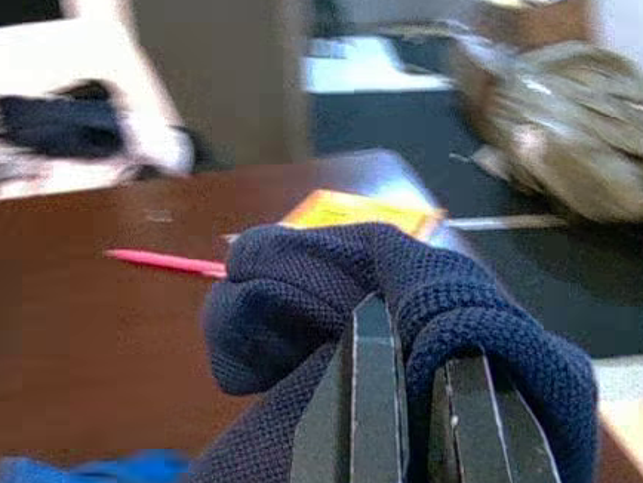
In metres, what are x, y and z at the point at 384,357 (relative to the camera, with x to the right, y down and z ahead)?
(0.009, 0.016, 0.082)

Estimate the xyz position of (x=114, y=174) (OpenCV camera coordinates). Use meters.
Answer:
(-0.303, -0.100, 0.907)

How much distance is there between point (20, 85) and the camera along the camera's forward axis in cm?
103.4

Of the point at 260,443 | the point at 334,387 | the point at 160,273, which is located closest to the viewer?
the point at 334,387

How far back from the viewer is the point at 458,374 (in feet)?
0.258

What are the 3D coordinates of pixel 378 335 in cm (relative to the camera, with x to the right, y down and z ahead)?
(0.8, 1.3, 8.7)

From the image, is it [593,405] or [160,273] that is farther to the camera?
[160,273]

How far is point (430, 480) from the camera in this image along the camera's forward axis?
0.075m

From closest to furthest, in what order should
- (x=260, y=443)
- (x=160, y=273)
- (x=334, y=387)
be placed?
(x=334, y=387) < (x=260, y=443) < (x=160, y=273)

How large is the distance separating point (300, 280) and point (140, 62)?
1068 mm

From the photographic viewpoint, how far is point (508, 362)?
8.0cm

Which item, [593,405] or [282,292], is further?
[282,292]

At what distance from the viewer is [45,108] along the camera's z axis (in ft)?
3.032

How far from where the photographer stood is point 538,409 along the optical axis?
0.081m

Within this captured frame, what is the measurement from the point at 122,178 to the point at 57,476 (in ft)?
2.290

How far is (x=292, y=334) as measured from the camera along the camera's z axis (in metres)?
0.134

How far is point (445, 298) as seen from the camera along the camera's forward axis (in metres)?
0.092

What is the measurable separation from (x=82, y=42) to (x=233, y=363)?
107.6 centimetres

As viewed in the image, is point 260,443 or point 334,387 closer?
point 334,387

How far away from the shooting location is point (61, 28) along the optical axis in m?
1.069

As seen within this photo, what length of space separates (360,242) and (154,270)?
0.365m

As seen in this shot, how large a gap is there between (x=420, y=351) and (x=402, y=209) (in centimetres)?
45.4

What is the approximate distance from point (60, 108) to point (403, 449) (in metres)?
0.977
